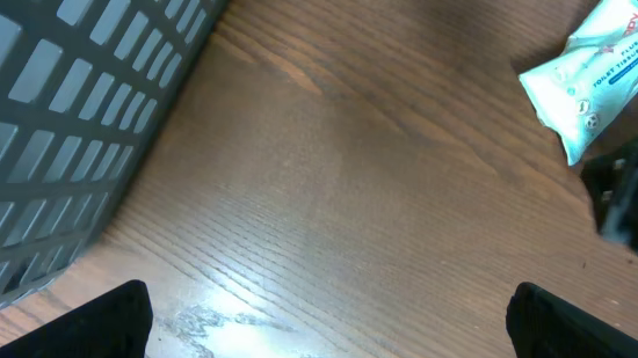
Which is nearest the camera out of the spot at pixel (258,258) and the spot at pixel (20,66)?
the spot at pixel (20,66)
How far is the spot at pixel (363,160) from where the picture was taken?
30.9 centimeters
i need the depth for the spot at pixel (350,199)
30.8 centimeters
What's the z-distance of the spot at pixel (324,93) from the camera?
31.1 centimeters
